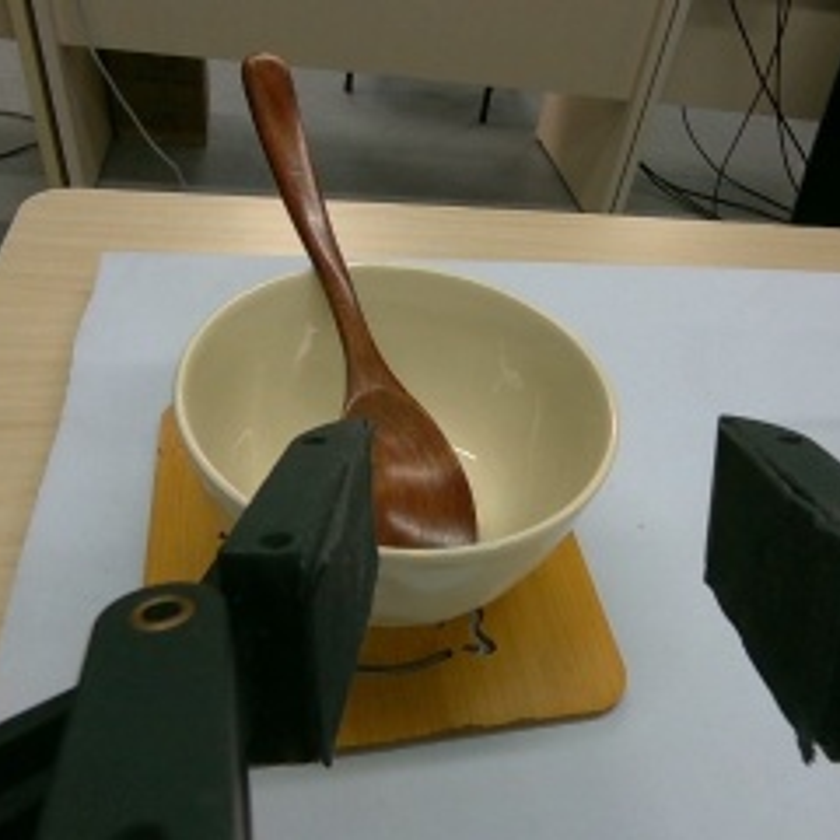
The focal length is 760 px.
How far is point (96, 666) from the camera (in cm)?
6.1
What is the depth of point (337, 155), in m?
1.967
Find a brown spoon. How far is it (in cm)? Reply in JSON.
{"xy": [425, 495], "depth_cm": 22.4}
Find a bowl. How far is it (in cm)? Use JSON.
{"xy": [505, 376], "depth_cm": 25.8}
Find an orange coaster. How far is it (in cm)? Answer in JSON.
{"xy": [516, 666], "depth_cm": 22.6}
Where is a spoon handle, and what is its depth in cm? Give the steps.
Location: (264, 68)
Opposite edges: (257, 58), (371, 385)
Size in pixels = √((371 − 257)² + (385 − 58)²) = 346 px
True size ≈ 11.3 cm
Distance = focal length × true size / size in pixels = 760 × 11.3 / 346 = 24.8 cm
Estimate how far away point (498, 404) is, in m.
0.261
